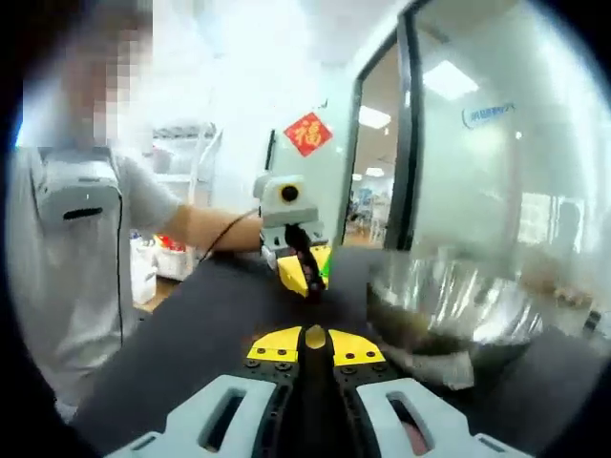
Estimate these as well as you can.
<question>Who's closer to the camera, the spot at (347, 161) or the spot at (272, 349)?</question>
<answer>the spot at (272, 349)</answer>
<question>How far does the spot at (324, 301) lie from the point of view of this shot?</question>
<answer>approximately 28.8 centimetres</answer>
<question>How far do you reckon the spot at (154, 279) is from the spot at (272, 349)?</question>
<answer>approximately 190.9 centimetres</answer>
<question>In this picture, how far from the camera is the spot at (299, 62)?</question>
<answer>approximately 161.4 centimetres</answer>
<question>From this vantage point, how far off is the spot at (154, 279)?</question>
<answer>approximately 134.6 centimetres</answer>
